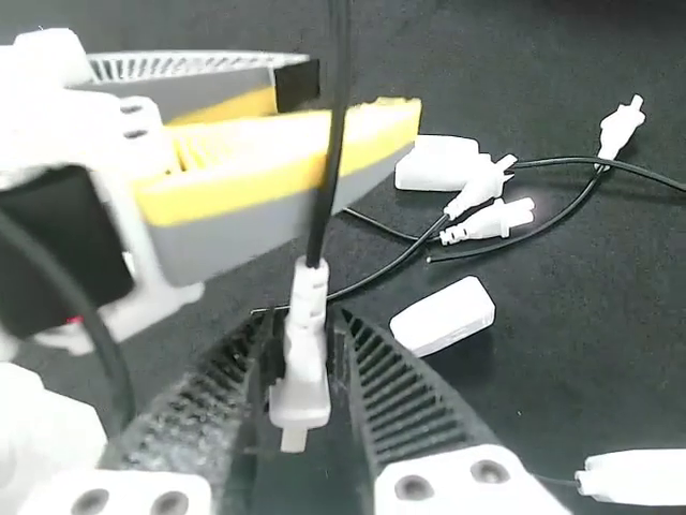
The point at (248, 392) and the point at (491, 498) differ in depth, and the closer of them is the point at (491, 498).
In this image, the depth of the nearby socket at (442, 315) is roughly 23.4 cm.
Going straight from the nearby socket at (442, 315) to the point at (600, 167) covers 15.0 cm.
From the camera's viewpoint, the farther of the point at (635, 85) and the point at (373, 442) is the point at (635, 85).
